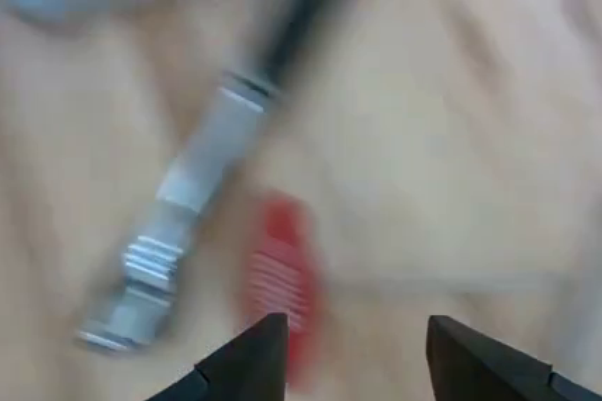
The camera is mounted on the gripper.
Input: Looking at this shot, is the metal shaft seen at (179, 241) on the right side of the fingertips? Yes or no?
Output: no
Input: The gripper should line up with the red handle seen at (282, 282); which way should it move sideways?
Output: left
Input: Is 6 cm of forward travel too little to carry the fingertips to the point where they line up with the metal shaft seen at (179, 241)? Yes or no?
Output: yes
